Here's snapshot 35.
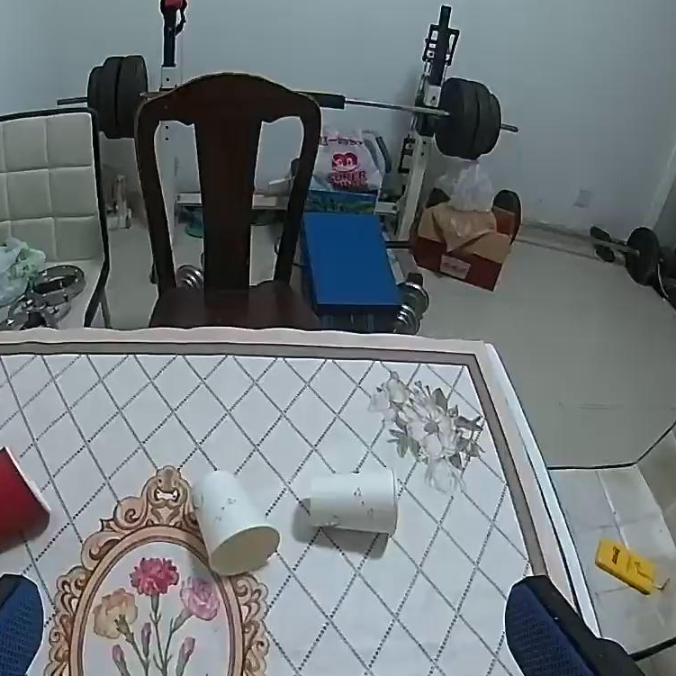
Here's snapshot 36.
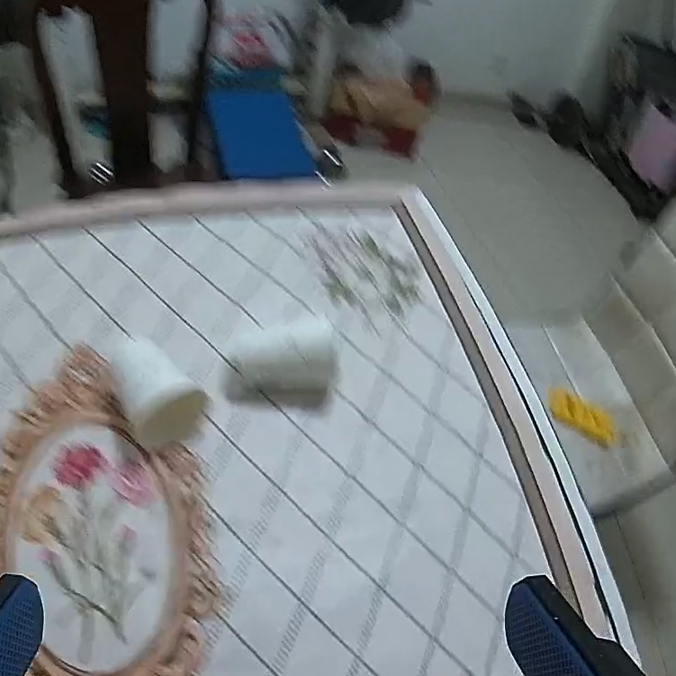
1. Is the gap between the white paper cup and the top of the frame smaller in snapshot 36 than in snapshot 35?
Yes.
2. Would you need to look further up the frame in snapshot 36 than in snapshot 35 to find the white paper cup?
Yes.
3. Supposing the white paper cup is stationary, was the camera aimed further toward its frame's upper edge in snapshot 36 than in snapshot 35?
No.
